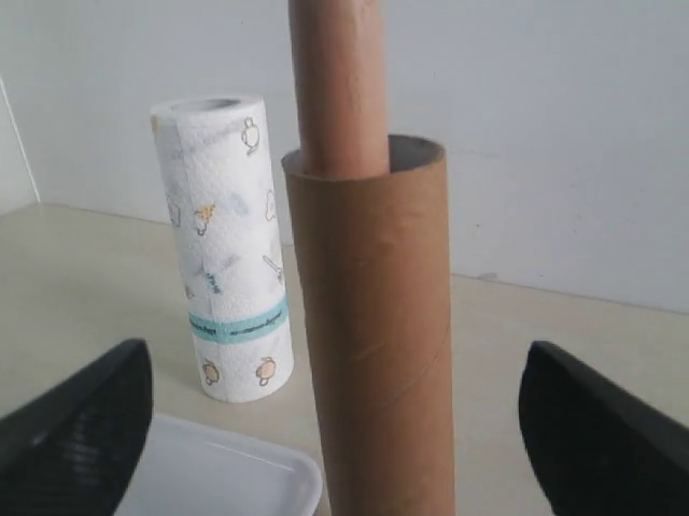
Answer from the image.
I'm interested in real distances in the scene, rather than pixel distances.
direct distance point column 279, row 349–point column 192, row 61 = 409 mm
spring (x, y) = not in this picture
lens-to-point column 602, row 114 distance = 475 mm
